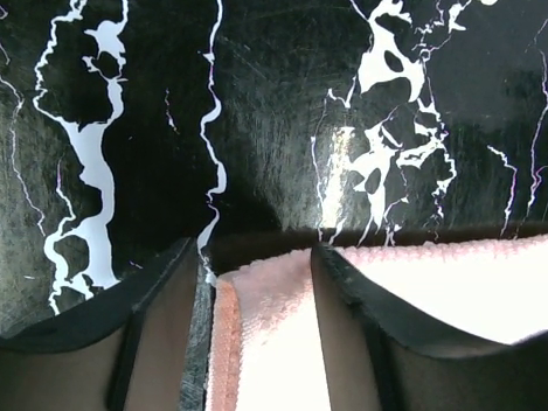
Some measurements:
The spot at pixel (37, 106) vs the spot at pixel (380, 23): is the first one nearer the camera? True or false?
true
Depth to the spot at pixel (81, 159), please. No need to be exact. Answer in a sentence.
Along the camera's viewing axis, the spot at pixel (81, 159) is 131 millimetres out.
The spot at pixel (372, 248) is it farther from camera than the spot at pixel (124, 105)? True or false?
true
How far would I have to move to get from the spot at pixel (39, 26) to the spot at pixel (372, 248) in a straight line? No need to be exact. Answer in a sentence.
The distance of the spot at pixel (39, 26) from the spot at pixel (372, 248) is about 134 millimetres.
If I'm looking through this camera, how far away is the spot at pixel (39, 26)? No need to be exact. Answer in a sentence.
In camera coordinates, the spot at pixel (39, 26) has a depth of 116 millimetres.
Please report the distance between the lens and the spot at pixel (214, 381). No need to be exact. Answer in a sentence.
The camera sees the spot at pixel (214, 381) at a depth of 171 millimetres.
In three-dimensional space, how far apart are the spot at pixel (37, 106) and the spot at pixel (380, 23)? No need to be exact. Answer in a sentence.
The straight-line distance between the spot at pixel (37, 106) and the spot at pixel (380, 23) is 110 millimetres.
